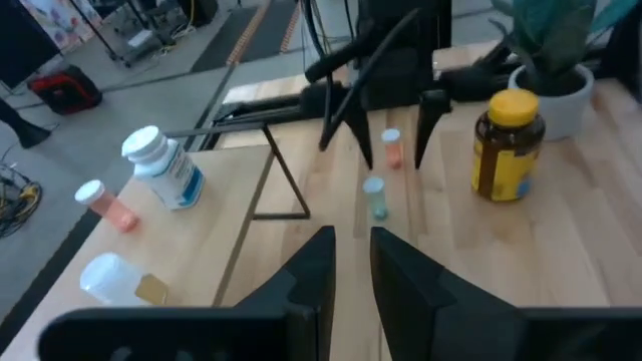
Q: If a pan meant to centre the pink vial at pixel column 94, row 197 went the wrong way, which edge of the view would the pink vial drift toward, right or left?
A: left
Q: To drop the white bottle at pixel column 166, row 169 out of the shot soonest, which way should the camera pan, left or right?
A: right
